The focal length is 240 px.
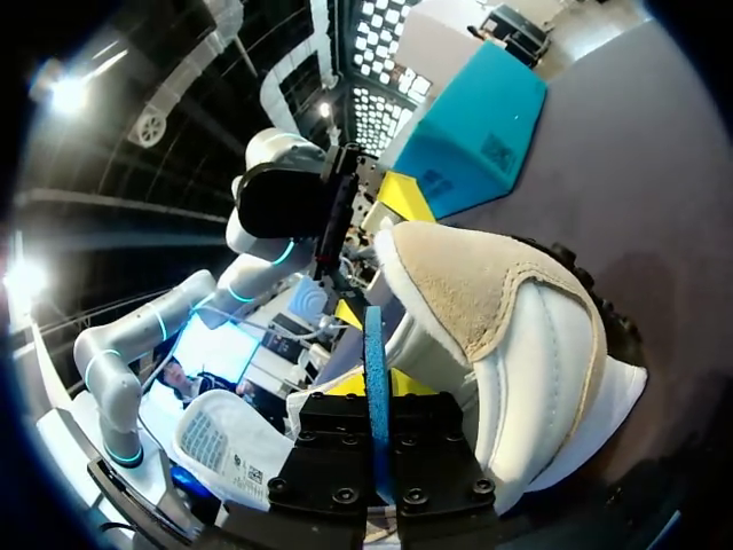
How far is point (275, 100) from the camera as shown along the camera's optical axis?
394.6 cm

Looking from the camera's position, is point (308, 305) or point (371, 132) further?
point (371, 132)

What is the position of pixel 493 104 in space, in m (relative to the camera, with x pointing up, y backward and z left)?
(0.240, -0.236, -0.150)

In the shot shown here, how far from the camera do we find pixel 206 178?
3966 millimetres

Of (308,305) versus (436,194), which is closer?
(436,194)

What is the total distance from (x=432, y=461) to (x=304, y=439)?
4.2cm

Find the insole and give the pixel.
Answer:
(375, 344)

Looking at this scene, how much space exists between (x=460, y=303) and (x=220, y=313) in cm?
62.9

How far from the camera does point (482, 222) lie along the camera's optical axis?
296mm

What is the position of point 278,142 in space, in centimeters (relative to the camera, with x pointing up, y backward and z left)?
(18.0, -25.3, 13.4)

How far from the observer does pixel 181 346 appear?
4.609 ft

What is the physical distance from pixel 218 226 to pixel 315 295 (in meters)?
4.24

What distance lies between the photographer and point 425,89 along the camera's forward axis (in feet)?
14.93

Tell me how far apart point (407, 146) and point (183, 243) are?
20.217 ft

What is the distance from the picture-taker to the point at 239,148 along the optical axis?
14.055 ft

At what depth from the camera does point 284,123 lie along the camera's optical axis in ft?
15.59

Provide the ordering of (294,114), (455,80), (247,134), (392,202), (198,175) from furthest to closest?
(294,114)
(247,134)
(198,175)
(455,80)
(392,202)

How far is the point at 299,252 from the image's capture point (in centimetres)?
38.6
